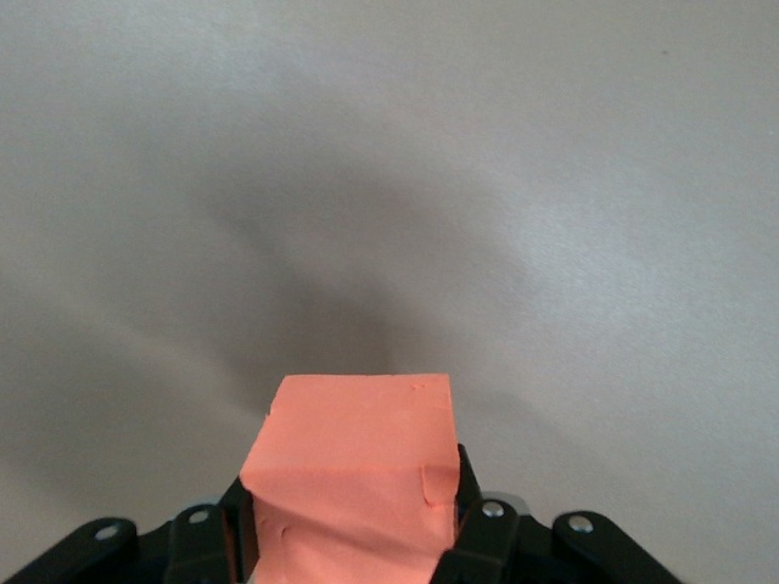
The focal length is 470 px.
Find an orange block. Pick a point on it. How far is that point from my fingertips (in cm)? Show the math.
Where the fingertips would meet: pixel (361, 465), depth: about 16.4 cm
Orange block: pixel (349, 471), depth: about 12.4 cm
Forward = object depth - fingertip depth = 12.4 - 16.4 = -4.0 cm
Right of the fingertips: about 0.0 cm
Down from the fingertips: about -1.3 cm
Total distance = sqrt(forward^2 + right^2 + down^2) = sqrt((-4.0)^2 + 0.0^2 + (-1.3)^2) = 4.2 cm
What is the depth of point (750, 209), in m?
0.207
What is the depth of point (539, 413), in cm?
23.4
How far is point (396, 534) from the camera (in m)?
0.125
